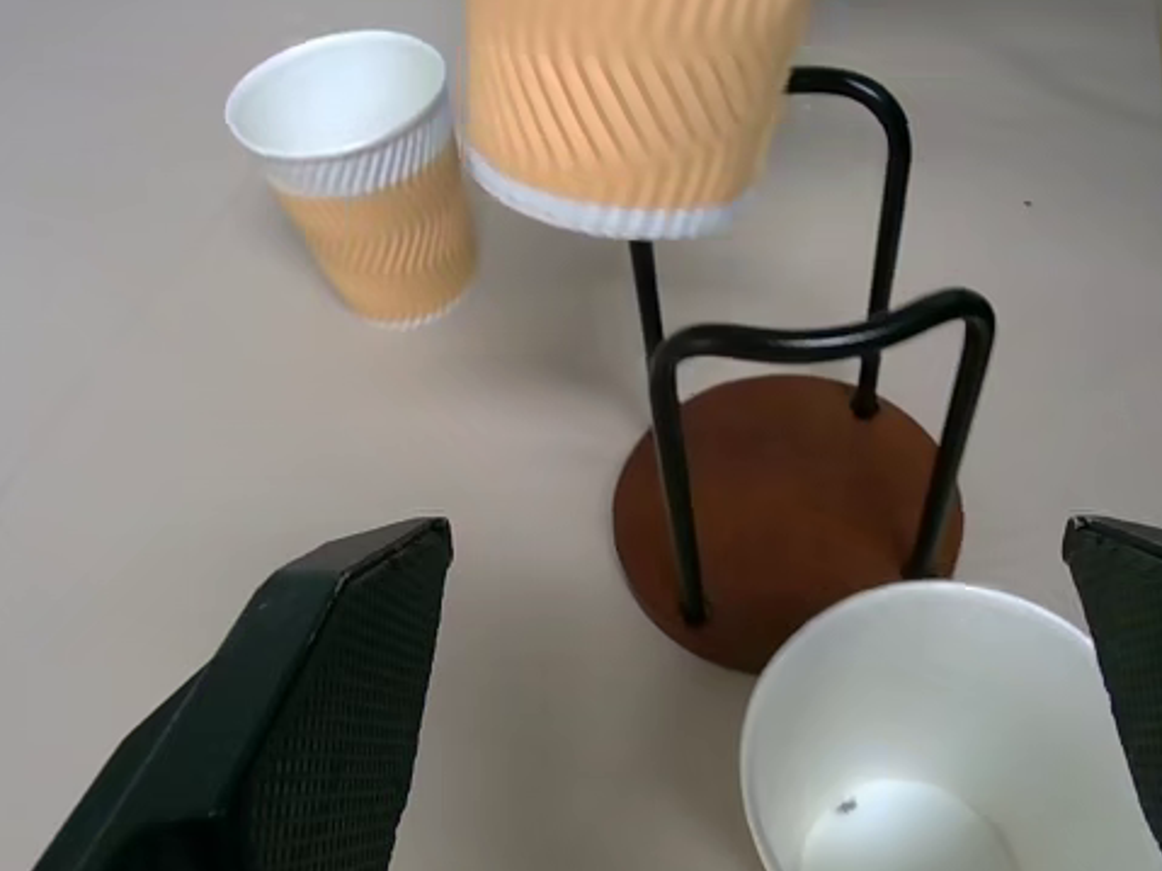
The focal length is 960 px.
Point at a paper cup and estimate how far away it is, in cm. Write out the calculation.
Location: (345, 120)
Edge pixels: (305, 44), (465, 291)
Size in pixels = √((465 - 305)² + (291 - 44)²) = 294 px
Real size ≈ 9.8 cm
Distance from the camera = focal length × real size / size in pixels = 960 × 9.8 / 294 = 32.0 cm
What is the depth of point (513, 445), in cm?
32.1
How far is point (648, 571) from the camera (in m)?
0.278
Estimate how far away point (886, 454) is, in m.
0.293
